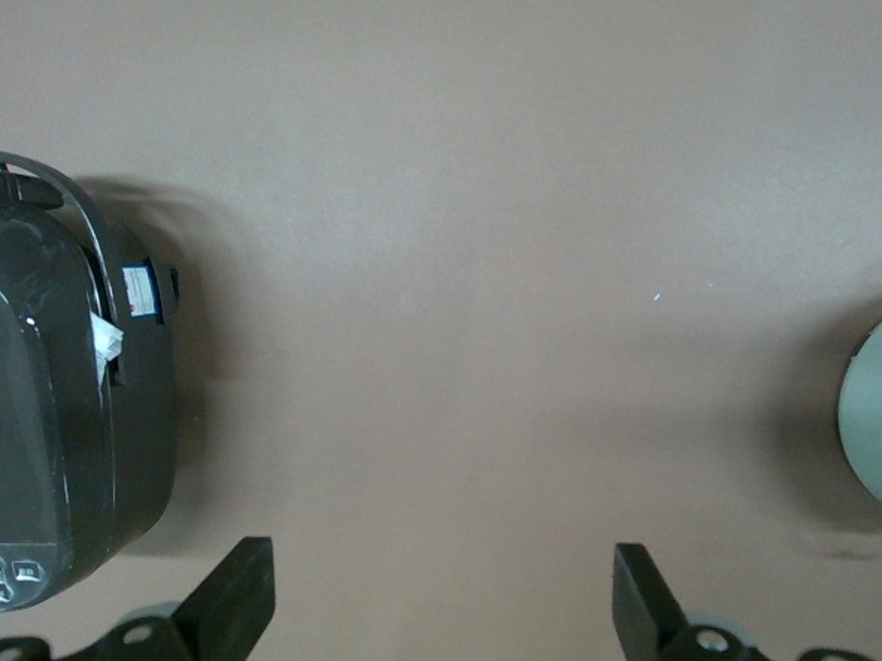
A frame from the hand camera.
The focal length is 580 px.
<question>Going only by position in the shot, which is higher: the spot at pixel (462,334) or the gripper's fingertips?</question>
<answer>In the shot, the spot at pixel (462,334) appears higher than the gripper's fingertips.</answer>
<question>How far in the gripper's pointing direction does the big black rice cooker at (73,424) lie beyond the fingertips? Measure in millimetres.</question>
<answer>It's 287mm.</answer>
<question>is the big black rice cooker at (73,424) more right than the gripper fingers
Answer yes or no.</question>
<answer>No</answer>
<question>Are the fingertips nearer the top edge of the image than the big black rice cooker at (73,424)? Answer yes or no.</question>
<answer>No.</answer>
